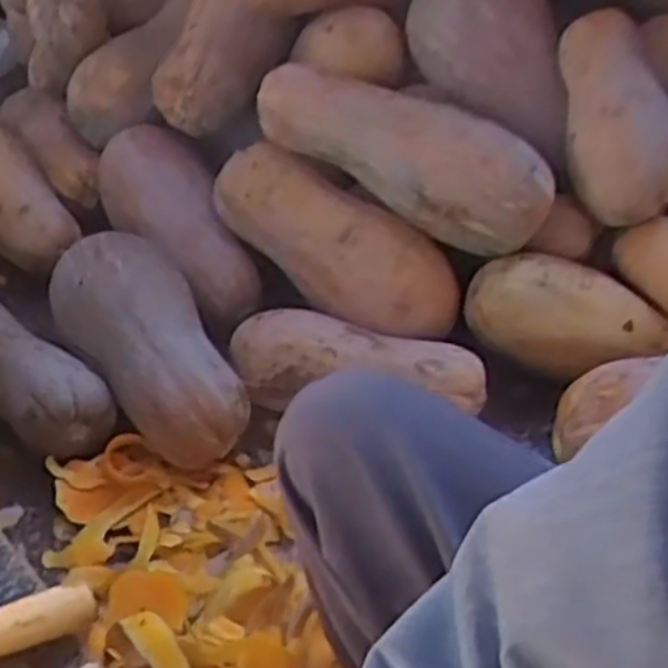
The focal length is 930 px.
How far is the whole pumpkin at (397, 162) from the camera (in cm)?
116.1
